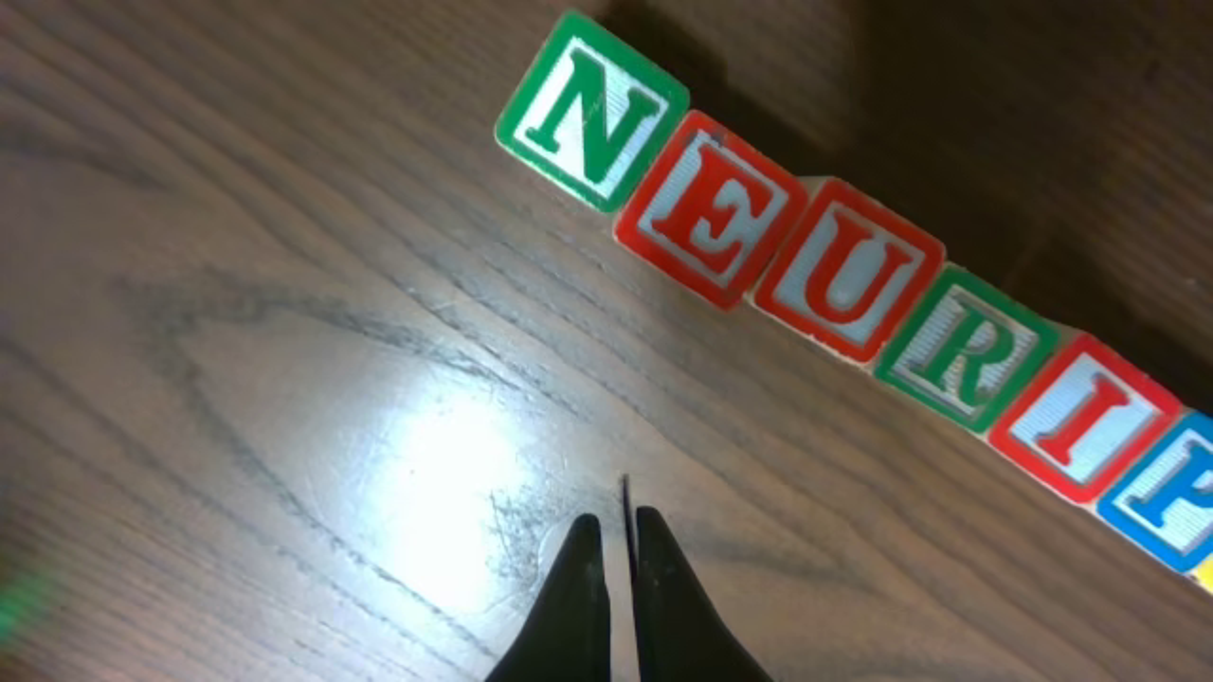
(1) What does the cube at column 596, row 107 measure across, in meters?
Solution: ~0.029 meters.
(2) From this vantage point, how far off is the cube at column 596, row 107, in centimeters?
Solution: ~11.9 centimeters.
